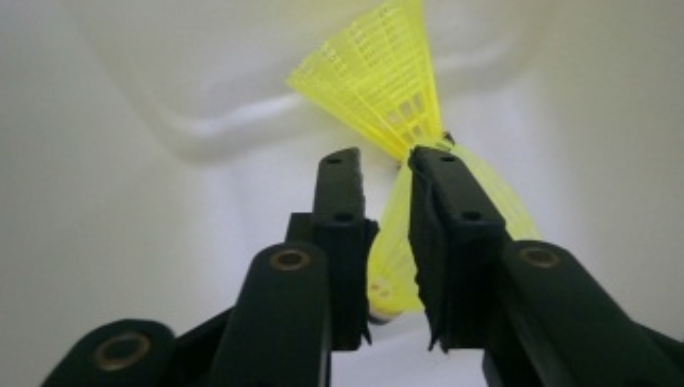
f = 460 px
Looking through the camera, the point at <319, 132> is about 22 centimetres away.
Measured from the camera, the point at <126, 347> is 6 centimetres away.
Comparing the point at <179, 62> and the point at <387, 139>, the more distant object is the point at <179, 62>.
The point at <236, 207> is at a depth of 21 centimetres.
